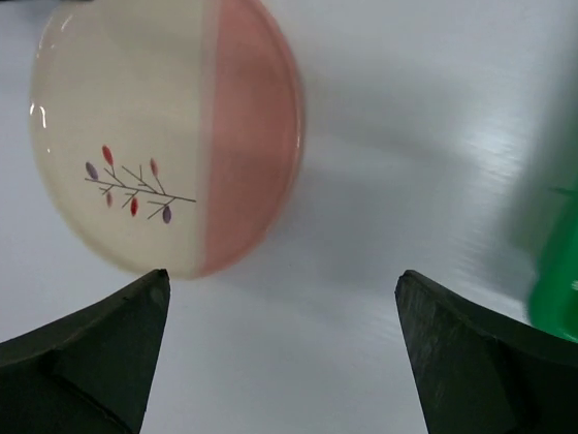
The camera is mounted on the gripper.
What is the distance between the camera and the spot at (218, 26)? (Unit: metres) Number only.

0.25

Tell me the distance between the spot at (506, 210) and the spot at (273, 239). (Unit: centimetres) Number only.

14

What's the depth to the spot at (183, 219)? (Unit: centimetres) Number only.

28

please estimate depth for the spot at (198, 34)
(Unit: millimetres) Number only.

257

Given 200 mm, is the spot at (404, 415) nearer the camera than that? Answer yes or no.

no

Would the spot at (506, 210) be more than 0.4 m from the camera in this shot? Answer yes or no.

no

